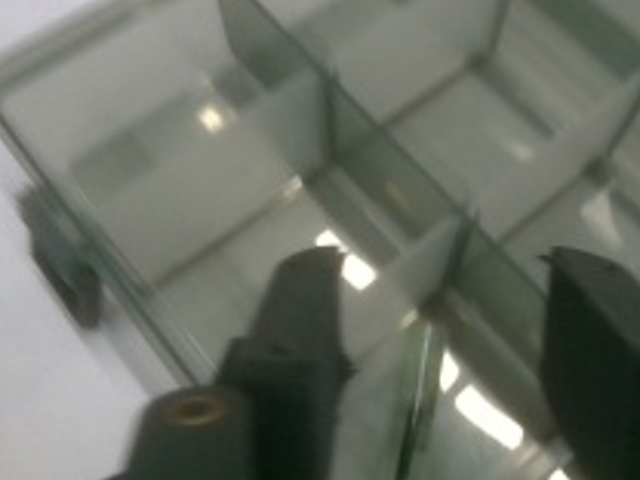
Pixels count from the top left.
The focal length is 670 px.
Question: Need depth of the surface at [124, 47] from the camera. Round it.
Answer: 18 cm

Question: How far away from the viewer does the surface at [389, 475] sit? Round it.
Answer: 15 cm

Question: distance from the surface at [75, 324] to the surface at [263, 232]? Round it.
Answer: 5 cm

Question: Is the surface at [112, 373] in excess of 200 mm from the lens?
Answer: no

